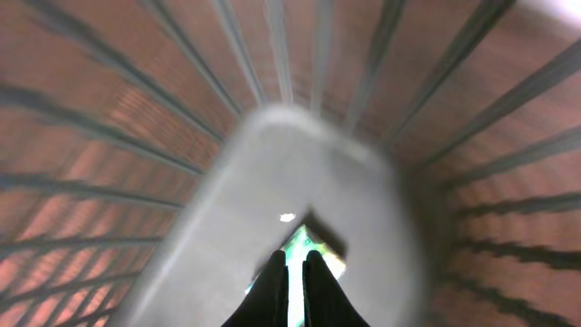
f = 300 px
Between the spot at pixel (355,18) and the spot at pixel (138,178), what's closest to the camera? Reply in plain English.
The spot at pixel (355,18), by the look of it.

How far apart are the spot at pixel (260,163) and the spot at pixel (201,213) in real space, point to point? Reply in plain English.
~7.6 centimetres

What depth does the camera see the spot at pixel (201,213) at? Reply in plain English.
Around 29.4 centimetres.

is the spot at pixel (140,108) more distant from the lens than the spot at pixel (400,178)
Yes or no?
no

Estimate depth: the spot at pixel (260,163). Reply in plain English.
That's 30.1 centimetres.

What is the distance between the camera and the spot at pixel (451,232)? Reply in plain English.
The depth is 26.0 centimetres.

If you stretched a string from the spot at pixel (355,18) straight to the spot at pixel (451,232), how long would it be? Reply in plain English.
Looks like 20.4 centimetres.

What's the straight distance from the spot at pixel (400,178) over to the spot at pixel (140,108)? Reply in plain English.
Approximately 23.0 centimetres.

